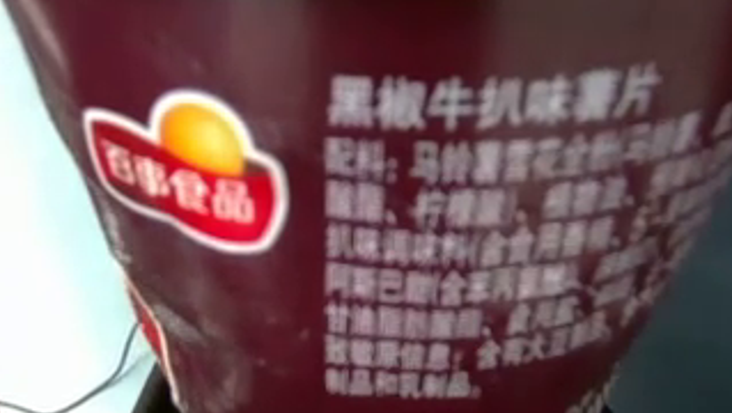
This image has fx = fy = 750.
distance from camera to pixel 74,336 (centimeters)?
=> 132.9 centimeters.
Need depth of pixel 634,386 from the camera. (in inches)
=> 12.2 inches.
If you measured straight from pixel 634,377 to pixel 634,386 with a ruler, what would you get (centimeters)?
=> 0.4 centimeters.
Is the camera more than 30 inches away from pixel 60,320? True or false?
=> True.
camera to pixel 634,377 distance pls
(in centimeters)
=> 31.2 centimeters.
